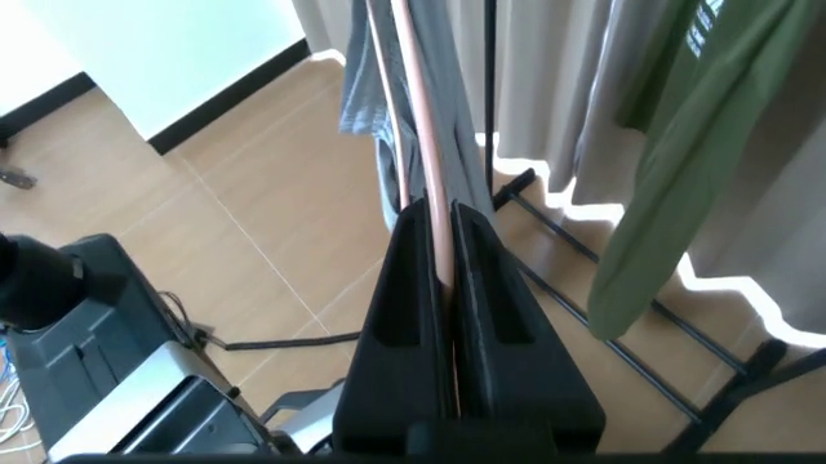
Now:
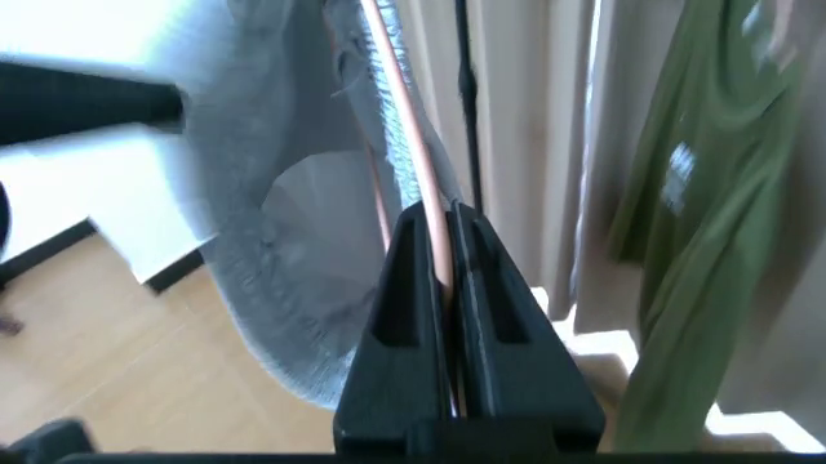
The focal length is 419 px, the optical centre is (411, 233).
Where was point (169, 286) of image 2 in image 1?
[173, 147]
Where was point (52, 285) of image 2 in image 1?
[55, 143]
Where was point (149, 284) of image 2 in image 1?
[151, 144]
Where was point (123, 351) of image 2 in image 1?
[135, 207]
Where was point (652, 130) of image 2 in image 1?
out of view
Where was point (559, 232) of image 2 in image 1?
[571, 98]
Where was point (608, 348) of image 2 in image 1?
[603, 216]
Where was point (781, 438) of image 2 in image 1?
[748, 297]
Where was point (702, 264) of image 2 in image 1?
[712, 99]
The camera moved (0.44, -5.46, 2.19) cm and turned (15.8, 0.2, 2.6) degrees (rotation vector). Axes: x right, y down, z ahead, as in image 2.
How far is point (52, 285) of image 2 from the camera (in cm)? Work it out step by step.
Match in image 1: (55, 143)
Lens distortion: small
With the camera's turn undone = (55, 143) rotated by (-15.8, -0.2, -2.6) degrees = (57, 276)
Parallax in y = 276 - 285 = -9 px, too small to triangulate
Depth by eye ≈ 189.8 cm
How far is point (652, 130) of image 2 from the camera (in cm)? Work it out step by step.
Match in image 1: out of view, so can't triangulate
Depth by eye ≈ 54.5 cm
